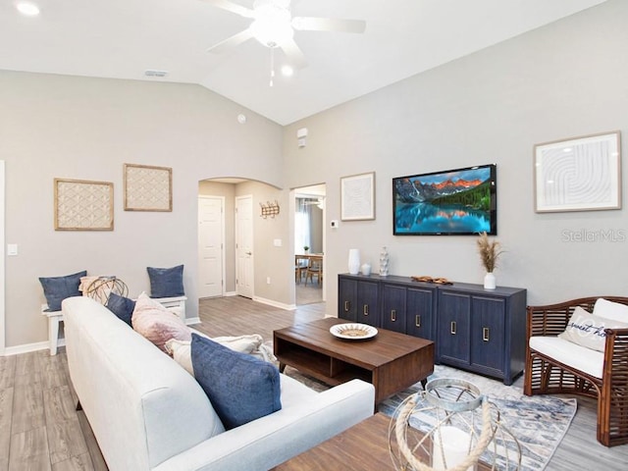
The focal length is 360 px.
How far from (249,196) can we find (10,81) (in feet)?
13.1

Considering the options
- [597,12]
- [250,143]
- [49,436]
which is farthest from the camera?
[250,143]

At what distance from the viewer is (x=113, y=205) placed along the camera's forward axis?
470cm

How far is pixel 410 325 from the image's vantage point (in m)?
3.91

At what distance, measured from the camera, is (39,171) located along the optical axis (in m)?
4.24

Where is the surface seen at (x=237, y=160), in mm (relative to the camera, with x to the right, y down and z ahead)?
(-1219, -1203, 5766)

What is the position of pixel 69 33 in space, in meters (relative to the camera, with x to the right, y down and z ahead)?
(-2.41, -1.99, 3.54)

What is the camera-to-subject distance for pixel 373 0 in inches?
130

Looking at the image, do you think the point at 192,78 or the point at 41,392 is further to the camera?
the point at 192,78

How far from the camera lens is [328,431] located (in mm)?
1453

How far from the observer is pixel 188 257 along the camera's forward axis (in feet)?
17.4

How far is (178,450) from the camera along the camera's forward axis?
3.89 feet

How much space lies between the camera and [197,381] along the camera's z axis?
1491 millimetres

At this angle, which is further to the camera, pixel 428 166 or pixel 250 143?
pixel 250 143

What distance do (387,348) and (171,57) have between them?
4.05 m

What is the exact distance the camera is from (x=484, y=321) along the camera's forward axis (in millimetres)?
3301

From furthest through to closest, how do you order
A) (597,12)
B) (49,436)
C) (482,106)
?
1. (482,106)
2. (597,12)
3. (49,436)

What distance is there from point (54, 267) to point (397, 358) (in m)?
4.15

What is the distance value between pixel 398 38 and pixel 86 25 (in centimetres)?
308

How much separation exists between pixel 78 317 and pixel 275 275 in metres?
4.56

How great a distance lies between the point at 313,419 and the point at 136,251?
4.26 metres

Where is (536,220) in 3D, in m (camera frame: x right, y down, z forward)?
(2.11, -0.14, 3.41)

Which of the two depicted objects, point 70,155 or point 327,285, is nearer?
point 70,155
